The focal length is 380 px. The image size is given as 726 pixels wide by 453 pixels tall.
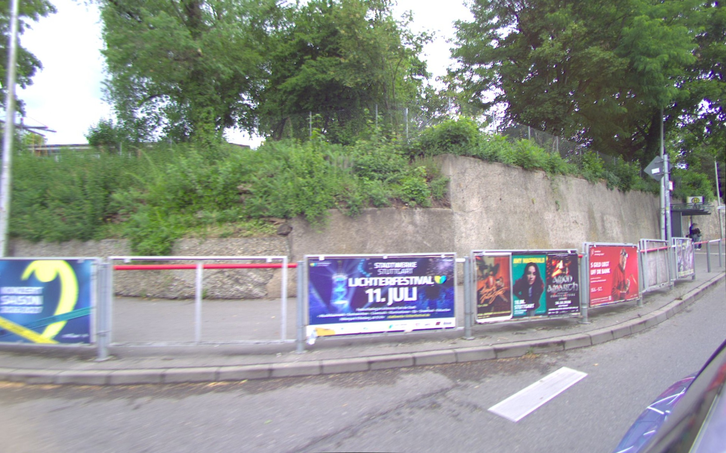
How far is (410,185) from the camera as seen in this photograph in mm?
9126

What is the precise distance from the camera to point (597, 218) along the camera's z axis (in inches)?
635

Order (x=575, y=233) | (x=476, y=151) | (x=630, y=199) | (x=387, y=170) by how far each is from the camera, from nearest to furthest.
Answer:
(x=387, y=170), (x=476, y=151), (x=575, y=233), (x=630, y=199)

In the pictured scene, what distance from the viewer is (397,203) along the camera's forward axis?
8.74m

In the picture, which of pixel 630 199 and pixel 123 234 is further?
pixel 630 199

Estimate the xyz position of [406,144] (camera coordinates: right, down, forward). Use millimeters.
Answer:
(1416, -2198, 10971)

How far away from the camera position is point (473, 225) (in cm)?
1009

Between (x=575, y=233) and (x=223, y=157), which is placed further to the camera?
(x=575, y=233)

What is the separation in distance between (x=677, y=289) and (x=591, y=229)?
8.38 m

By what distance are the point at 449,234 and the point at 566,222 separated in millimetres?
7249

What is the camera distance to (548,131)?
18.6 meters

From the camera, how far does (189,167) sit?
28.4ft

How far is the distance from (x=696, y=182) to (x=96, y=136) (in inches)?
1777

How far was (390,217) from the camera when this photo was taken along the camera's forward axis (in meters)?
8.47

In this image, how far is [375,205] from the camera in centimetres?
826

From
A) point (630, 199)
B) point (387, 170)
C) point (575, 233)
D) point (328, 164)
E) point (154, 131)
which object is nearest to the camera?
point (328, 164)

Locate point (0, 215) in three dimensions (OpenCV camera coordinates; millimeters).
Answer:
(-10332, -181, 10841)

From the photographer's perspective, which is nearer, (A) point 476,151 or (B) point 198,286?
(B) point 198,286

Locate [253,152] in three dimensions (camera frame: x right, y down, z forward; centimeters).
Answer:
(-257, -165, 923)

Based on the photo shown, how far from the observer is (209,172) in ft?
29.2

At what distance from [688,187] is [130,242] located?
135 ft

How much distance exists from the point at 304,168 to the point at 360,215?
154cm

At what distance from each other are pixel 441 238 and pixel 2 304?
7.84 m
